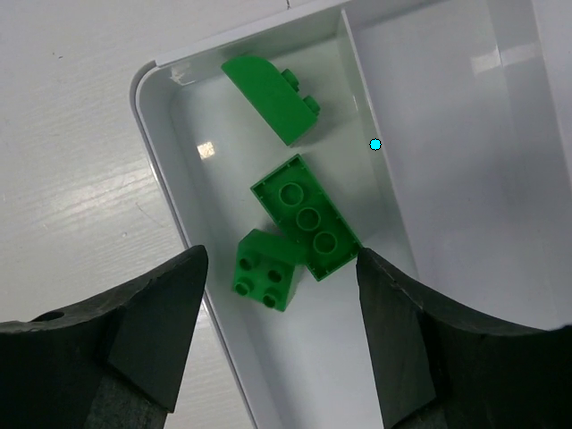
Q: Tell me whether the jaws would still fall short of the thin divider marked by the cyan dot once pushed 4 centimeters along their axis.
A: yes
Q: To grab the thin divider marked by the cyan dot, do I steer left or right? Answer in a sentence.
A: Relative to my fingers, the thin divider marked by the cyan dot is on my right.
